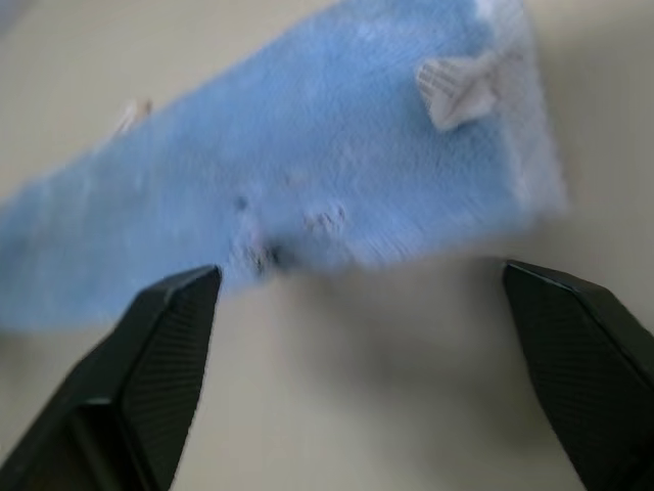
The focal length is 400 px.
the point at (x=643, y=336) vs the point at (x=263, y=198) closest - The point at (x=643, y=336)
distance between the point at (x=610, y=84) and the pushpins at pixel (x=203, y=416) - No pushpins visible
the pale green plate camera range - No pale green plate visible
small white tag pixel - (x=460, y=86)
